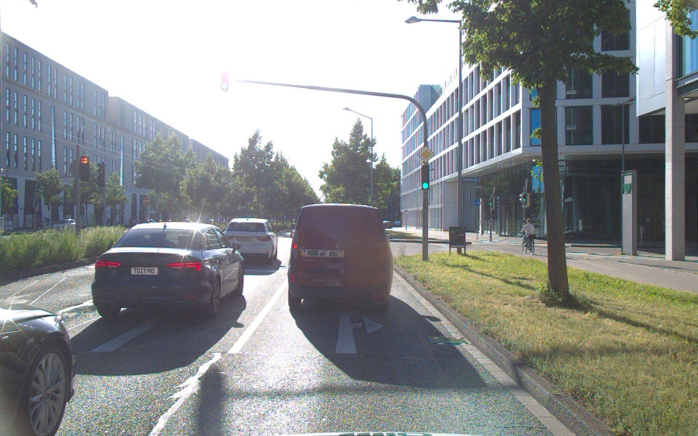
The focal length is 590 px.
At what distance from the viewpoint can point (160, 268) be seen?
8104mm

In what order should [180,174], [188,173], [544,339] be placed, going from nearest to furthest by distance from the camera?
[544,339], [180,174], [188,173]

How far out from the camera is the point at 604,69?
32.1 ft

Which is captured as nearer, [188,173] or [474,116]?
[474,116]

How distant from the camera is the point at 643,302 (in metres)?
10.8

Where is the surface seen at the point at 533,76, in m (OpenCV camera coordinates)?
(3.30, -2.43, 10.82)

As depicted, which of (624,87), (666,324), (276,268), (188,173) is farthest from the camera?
(188,173)

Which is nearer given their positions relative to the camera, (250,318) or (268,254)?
(250,318)

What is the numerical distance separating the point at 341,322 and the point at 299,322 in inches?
25.5

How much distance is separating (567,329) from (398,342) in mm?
2223

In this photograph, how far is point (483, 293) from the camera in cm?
1105

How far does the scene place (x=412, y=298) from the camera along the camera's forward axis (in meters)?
11.7

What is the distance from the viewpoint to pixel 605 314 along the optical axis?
29.5ft

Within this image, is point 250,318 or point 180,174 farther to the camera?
point 180,174

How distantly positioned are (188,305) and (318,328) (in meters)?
1.83

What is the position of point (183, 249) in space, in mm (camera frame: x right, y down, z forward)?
(-2436, 481, 8343)

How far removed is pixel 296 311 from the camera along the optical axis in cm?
978

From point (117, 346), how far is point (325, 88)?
14.3m

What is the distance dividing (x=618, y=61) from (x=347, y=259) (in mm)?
5467

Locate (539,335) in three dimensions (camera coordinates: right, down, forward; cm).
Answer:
(225, 141, 715)

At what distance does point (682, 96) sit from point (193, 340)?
25097 mm

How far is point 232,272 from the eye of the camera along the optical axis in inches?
402

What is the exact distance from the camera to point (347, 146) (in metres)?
64.3
